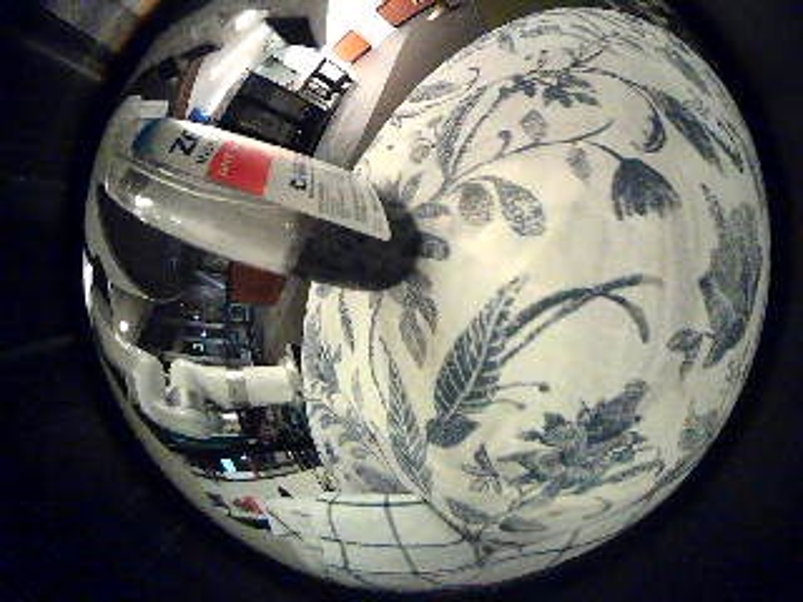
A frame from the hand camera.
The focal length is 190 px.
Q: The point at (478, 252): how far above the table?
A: It's 0.0 cm up.
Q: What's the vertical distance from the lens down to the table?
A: It's 8.8 cm up.
